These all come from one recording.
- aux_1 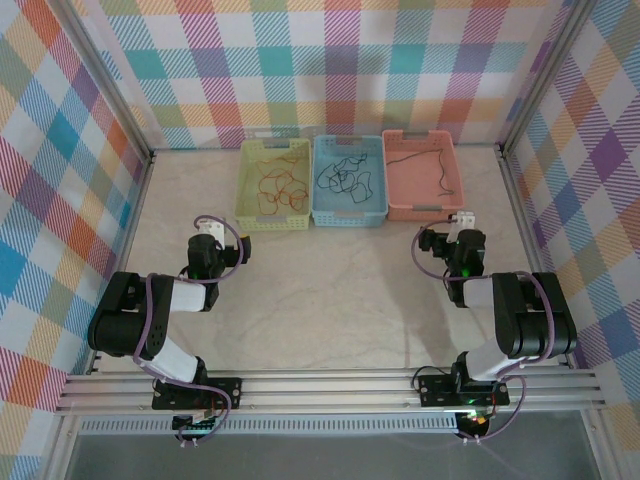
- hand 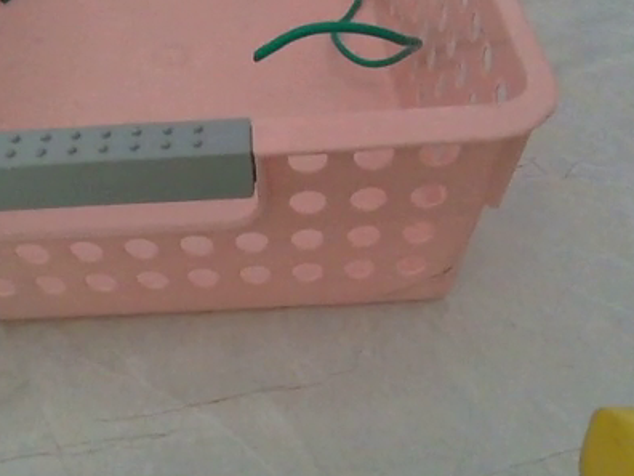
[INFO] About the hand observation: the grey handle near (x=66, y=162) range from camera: 12.1 cm
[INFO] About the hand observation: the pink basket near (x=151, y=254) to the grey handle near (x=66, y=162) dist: 4.2 cm
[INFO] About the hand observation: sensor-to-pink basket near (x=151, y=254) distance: 15.8 cm
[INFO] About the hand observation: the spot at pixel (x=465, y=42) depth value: 18.2 cm
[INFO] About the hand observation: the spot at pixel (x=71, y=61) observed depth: 27.4 cm
